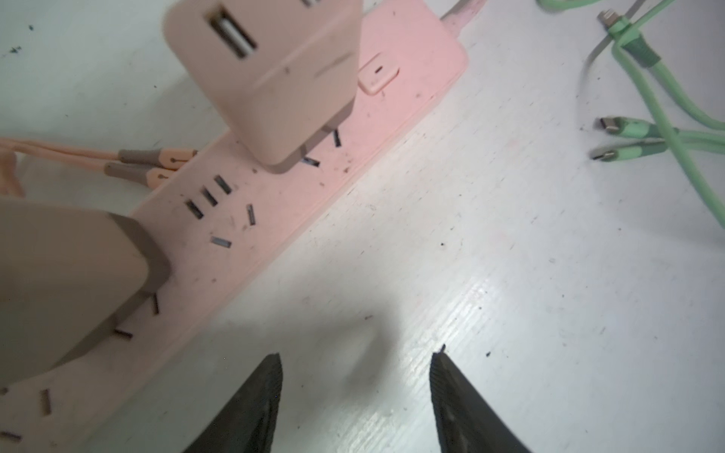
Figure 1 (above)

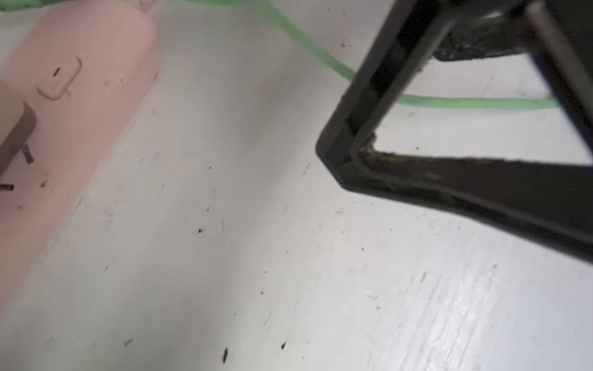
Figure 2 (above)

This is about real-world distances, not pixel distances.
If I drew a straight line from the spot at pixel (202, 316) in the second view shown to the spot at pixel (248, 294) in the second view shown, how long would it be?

0.8 in

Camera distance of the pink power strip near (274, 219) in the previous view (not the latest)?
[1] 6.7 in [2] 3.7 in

2

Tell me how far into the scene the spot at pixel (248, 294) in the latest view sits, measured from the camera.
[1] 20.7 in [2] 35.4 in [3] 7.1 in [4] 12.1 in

3

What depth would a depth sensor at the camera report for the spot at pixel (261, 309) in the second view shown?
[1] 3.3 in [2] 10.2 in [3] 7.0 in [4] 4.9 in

3

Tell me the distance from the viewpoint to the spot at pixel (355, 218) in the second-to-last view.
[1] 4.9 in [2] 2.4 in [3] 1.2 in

1

